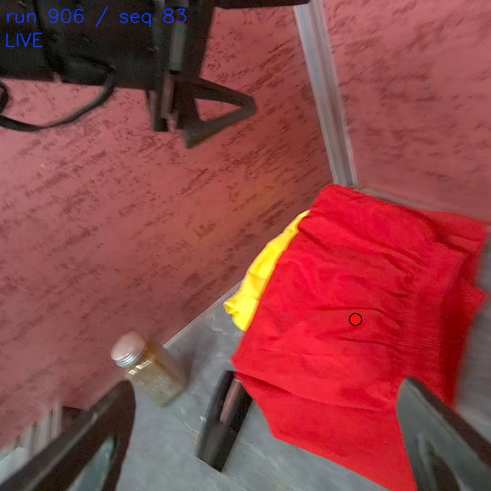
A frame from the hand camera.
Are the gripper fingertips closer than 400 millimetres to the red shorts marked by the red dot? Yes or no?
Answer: yes
